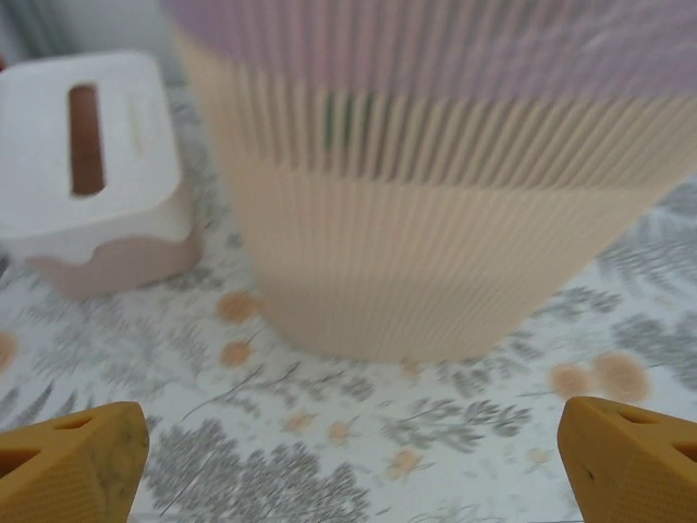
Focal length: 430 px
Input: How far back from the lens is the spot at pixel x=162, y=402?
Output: approximately 29.2 centimetres
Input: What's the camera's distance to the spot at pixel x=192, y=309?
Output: approximately 33.4 centimetres
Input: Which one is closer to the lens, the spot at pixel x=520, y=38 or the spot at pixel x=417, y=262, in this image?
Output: the spot at pixel x=520, y=38
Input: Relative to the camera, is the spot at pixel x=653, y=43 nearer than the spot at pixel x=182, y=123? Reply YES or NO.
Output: YES
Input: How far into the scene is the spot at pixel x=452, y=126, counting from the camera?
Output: approximately 12.3 centimetres
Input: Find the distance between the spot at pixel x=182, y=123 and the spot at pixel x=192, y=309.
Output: approximately 22.8 centimetres
